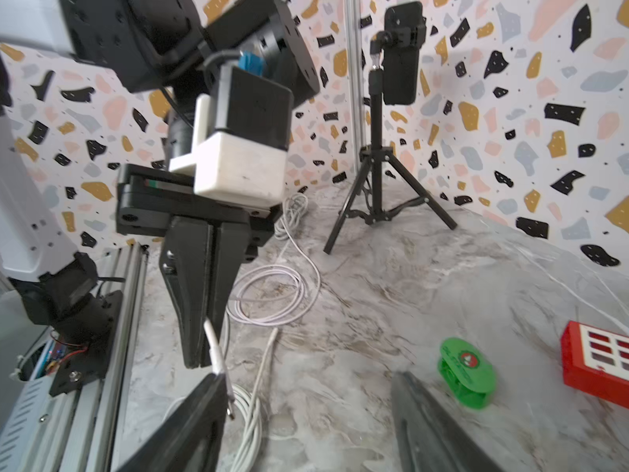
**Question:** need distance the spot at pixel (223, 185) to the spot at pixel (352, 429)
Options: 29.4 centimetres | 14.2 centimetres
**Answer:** 29.4 centimetres

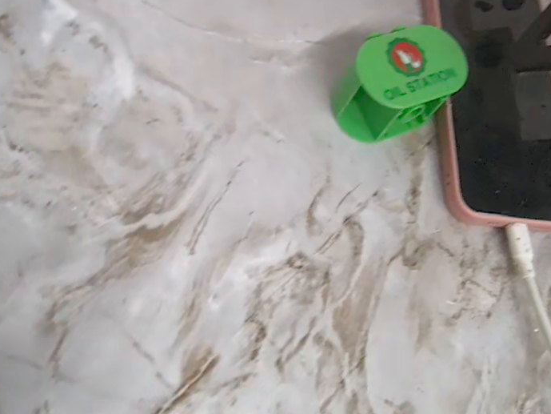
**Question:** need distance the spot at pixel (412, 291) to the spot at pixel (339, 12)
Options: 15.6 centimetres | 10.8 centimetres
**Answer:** 15.6 centimetres

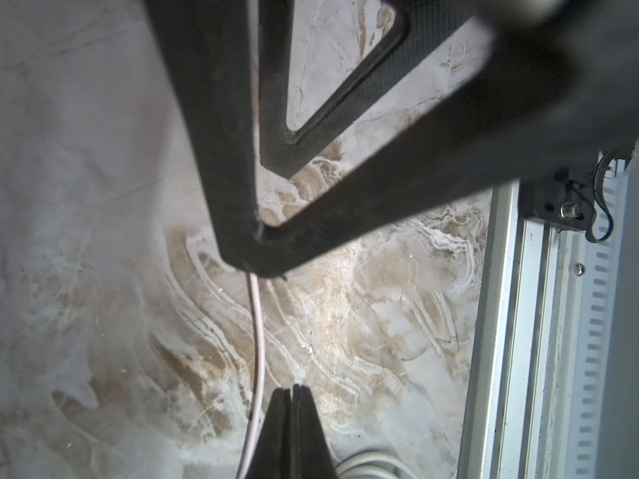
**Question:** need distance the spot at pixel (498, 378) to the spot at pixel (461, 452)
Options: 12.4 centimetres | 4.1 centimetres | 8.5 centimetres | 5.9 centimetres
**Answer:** 5.9 centimetres

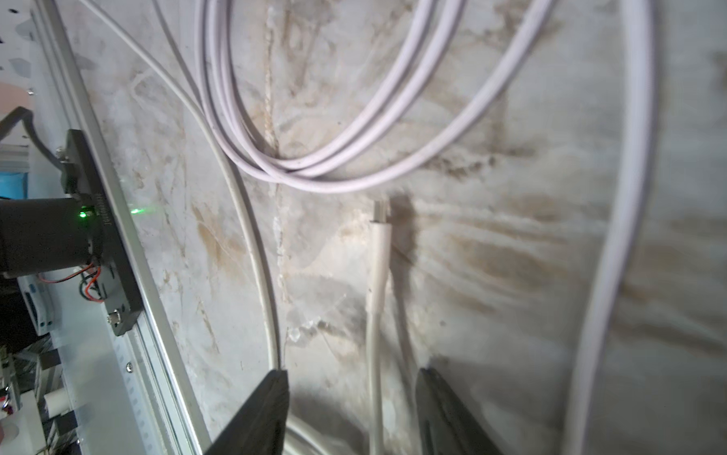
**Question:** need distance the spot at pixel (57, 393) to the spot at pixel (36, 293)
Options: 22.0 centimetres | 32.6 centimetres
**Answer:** 22.0 centimetres

